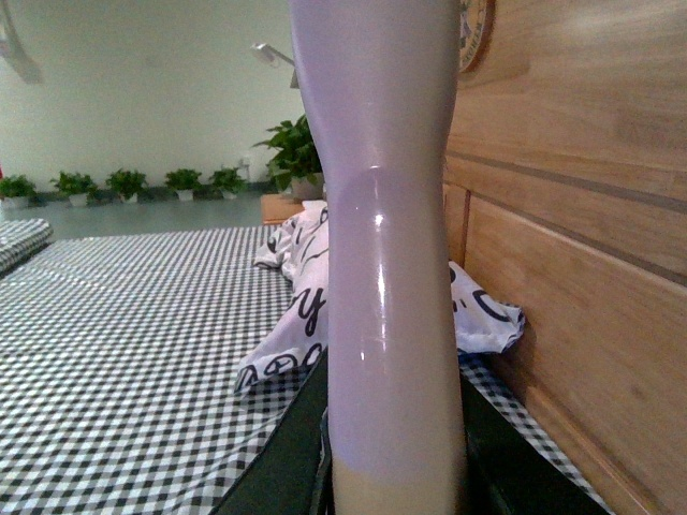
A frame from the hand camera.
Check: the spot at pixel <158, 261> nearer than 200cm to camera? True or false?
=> true
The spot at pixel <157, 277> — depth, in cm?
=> 114.9cm
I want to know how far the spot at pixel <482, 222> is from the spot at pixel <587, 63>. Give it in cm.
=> 29.9cm
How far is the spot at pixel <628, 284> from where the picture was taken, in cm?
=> 42.6cm
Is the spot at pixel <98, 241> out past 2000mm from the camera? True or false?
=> false
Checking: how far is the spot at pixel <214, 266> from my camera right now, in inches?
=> 47.7in
